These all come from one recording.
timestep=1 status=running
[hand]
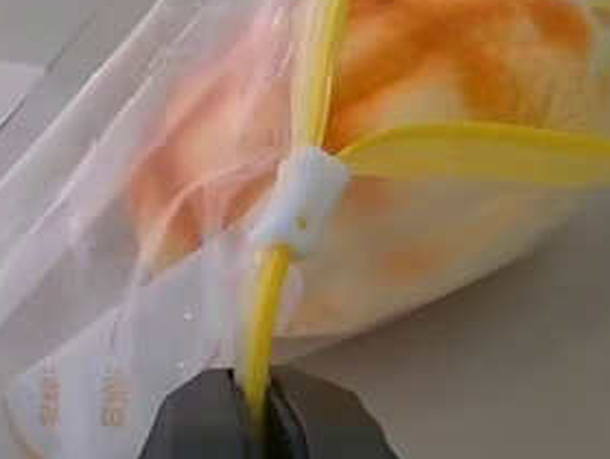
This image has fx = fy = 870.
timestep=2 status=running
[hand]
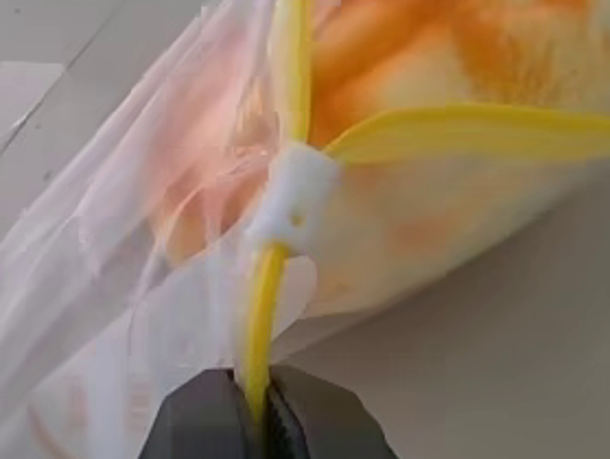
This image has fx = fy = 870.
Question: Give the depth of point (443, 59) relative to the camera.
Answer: 16.1cm

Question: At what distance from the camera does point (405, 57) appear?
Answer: 16.2cm

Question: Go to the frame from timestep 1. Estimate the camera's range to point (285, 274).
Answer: 9.8cm

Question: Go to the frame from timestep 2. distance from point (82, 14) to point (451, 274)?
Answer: 18.2cm

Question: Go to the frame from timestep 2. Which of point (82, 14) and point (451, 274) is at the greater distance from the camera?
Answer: point (82, 14)

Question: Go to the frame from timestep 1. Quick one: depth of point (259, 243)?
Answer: 9.5cm

